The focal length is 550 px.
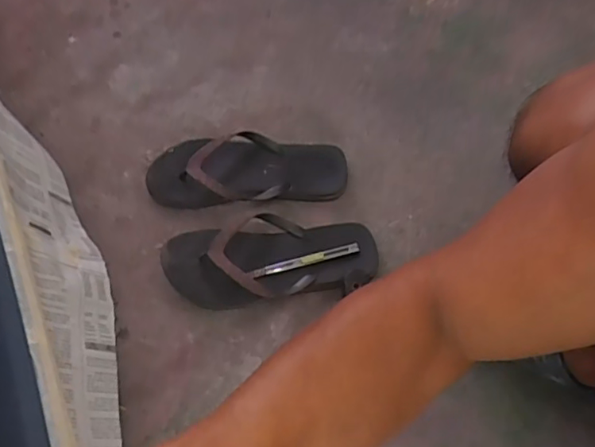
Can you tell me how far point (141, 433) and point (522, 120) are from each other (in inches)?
19.63

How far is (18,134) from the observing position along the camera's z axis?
2.077 feet

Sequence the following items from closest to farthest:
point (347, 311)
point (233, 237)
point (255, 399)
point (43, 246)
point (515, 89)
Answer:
1. point (255, 399)
2. point (347, 311)
3. point (43, 246)
4. point (233, 237)
5. point (515, 89)

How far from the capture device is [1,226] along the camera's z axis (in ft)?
1.58

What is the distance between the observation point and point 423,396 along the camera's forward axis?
0.35m

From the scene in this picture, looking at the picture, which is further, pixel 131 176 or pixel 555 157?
pixel 131 176

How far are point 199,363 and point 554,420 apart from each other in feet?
1.40

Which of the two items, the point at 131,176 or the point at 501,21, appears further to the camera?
the point at 501,21

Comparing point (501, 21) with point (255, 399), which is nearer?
point (255, 399)

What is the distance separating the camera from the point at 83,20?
0.88m

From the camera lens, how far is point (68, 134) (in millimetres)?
767

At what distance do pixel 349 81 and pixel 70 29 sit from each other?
0.48m

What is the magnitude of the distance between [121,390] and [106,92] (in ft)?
1.48

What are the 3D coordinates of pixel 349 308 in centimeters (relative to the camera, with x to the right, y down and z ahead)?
(3.3, 5.4, 35.2)

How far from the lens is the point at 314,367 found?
32.9 cm

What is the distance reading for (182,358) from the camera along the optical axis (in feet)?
2.12

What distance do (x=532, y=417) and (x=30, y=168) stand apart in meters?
0.66

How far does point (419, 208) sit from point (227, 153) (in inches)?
10.94

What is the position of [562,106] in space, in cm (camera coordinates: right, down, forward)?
(16.5, -7.3, 34.8)

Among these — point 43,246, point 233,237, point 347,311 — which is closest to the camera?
point 347,311

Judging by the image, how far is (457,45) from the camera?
0.95m

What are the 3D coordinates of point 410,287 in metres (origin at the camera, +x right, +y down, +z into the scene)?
(0.072, 0.041, 0.352)

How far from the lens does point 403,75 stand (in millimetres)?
913
